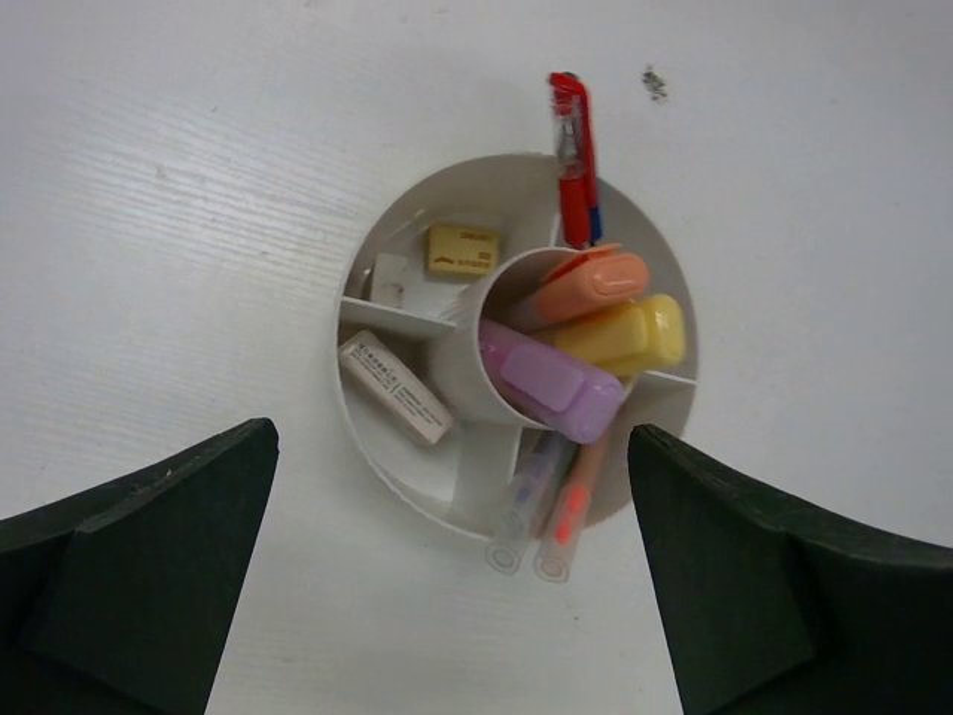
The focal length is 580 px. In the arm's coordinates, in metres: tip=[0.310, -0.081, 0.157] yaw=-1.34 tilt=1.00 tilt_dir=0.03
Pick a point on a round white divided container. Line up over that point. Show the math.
Round white divided container: pixel (454, 480)
Where the gripper would land: (370, 425)
Gap right in the image ≈ 0.044 m
Gap up in the image ≈ -0.029 m
Image right, in the arm's axes = (cos(yaw), sin(yaw)) = (cos(-1.34), sin(-1.34)) = (0.229, -0.973)
Image up, in the arm's axes = (-sin(yaw), cos(yaw)) = (0.973, 0.229)
Move = gap right * image right + gap up * image up = 0.044 * (0.229, -0.973) + (-0.029) * (0.973, 0.229) = (-0.018, -0.049) m
Target = tip + move = (0.310, -0.081) + (-0.018, -0.049) = (0.292, -0.130) m
Distance to move = sqrt((-0.018)^2 + (-0.049)^2) = 0.052 m
Lined up before moving (within 0.02 m)? 0.052 >= 0.02, so no
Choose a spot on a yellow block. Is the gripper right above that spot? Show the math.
Yellow block: pixel (457, 249)
Where the gripper would land: (370, 425)
Gap right in the image ≈ 0.032 m
Gap up in the image ≈ 0.081 m
Image right, in the arm's axes = (cos(yaw), sin(yaw)) = (cos(-1.34), sin(-1.34)) = (0.229, -0.973)
Image up, in the arm's axes = (-sin(yaw), cos(yaw)) = (0.973, 0.229)
Move = gap right * image right + gap up * image up = 0.032 * (0.229, -0.973) + 0.081 * (0.973, 0.229) = (0.086, -0.013) m
Target = tip + move = (0.310, -0.081) + (0.086, -0.013) = (0.396, -0.094) m
Distance to move = sqrt(0.086^2 + (-0.013)^2) = 0.087 m
Lined up (within 0.02 m)? 0.087 >= 0.02, so no
